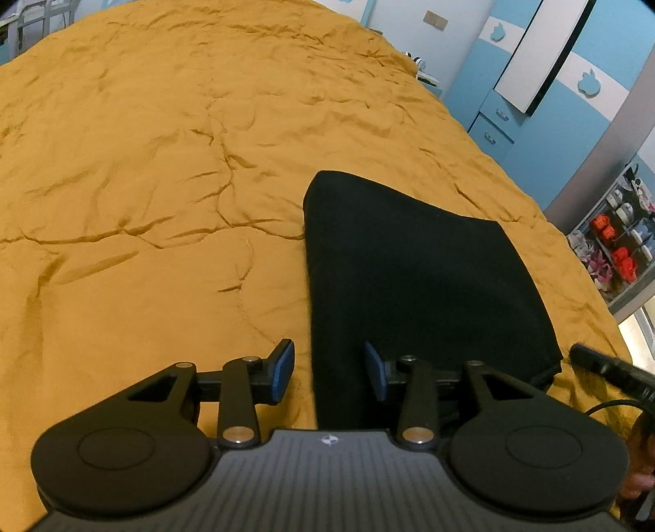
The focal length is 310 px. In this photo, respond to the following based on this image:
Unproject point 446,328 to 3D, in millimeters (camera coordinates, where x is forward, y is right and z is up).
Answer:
(176, 73, -34)

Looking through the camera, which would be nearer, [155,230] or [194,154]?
[155,230]

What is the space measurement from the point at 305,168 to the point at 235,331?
8.30 inches

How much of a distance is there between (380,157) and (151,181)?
28.9 cm

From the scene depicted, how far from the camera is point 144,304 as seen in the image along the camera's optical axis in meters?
0.168

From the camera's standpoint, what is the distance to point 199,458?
1.90 inches

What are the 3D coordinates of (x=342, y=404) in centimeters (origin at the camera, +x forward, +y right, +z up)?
(14.4, 0.7, -6.6)

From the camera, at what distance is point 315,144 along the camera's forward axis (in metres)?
0.362

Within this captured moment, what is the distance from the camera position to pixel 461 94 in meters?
1.685

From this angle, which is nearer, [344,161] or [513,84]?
[344,161]

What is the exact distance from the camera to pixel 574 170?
102.3 centimetres

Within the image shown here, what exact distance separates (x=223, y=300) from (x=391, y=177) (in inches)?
10.49

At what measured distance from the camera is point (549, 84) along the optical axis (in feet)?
3.379

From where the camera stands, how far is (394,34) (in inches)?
56.92

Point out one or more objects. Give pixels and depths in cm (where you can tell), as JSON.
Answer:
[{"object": "blue wardrobe", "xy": [532, 123], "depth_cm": 119.7}, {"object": "mustard-yellow bed cover", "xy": [143, 164], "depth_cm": 25.8}, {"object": "shoe rack", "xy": [614, 246]}]

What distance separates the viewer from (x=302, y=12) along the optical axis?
93.7 centimetres

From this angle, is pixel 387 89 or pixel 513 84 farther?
pixel 513 84

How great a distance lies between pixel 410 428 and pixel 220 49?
0.877 meters
